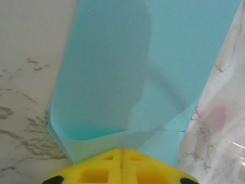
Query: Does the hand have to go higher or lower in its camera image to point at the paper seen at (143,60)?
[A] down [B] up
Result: B
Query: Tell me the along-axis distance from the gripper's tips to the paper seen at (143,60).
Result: 0.5in
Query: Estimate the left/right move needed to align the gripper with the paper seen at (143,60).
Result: right 0.4in
